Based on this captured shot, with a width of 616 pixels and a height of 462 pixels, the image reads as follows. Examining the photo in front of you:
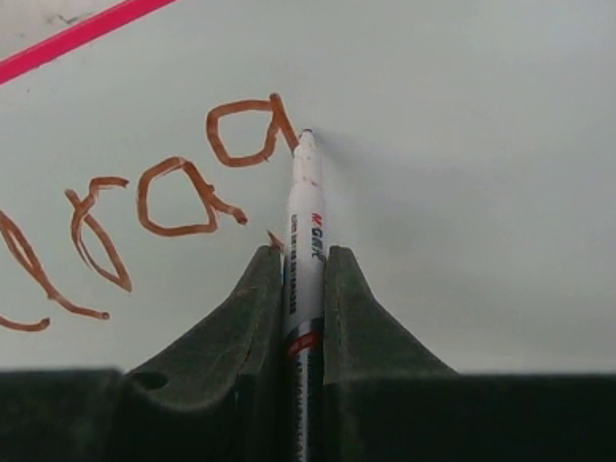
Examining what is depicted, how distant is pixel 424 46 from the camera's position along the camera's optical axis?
0.569 feet

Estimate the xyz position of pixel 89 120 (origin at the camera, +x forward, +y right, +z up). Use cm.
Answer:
(19.3, -6.7, 3.4)

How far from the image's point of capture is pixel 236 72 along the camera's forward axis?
0.182 meters

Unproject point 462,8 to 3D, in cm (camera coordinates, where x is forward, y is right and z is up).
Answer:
(16.7, 4.3, 6.2)

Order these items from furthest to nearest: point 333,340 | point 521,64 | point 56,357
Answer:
point 56,357, point 521,64, point 333,340

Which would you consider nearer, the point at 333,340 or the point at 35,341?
the point at 333,340

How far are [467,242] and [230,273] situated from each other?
80mm

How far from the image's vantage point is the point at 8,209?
210mm

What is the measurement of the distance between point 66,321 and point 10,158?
0.207 feet

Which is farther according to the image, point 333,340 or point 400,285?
point 400,285

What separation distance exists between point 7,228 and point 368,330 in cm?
16.3

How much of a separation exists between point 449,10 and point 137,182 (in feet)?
0.360

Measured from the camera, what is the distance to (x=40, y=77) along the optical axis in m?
0.187

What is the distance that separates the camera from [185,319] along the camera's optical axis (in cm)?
22.6

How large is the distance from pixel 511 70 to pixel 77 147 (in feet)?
0.441

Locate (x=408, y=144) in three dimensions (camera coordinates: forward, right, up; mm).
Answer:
(188, 31, 26)

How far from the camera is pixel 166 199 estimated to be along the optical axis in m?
0.204

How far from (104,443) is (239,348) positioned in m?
0.053

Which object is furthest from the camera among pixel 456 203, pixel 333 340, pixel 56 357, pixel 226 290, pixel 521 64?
pixel 56 357

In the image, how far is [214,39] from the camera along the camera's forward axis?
0.178 m

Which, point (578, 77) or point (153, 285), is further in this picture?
point (153, 285)

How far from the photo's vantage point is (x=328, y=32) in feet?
0.570

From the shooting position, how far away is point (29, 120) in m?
0.194
